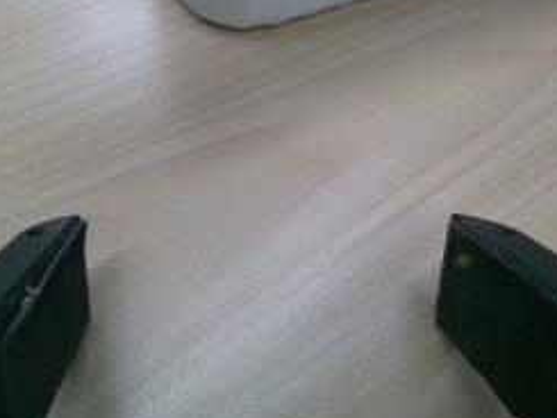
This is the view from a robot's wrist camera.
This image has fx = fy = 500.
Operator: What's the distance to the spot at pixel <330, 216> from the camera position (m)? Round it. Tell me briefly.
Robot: The depth of the spot at pixel <330, 216> is 0.12m.
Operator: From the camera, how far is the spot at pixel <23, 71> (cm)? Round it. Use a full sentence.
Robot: In this image, the depth of the spot at pixel <23, 71> is roughly 13cm.
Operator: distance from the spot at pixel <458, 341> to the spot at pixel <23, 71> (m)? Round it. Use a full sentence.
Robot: The Euclidean distance from the spot at pixel <458, 341> to the spot at pixel <23, 71> measures 0.13m.
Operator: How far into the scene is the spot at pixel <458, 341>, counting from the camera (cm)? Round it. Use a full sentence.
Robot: The camera sees the spot at pixel <458, 341> at a depth of 10cm.
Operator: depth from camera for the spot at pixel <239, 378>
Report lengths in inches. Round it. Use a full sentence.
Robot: The spot at pixel <239, 378> appears at a camera distance of 4in.
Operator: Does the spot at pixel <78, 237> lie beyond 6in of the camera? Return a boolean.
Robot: False
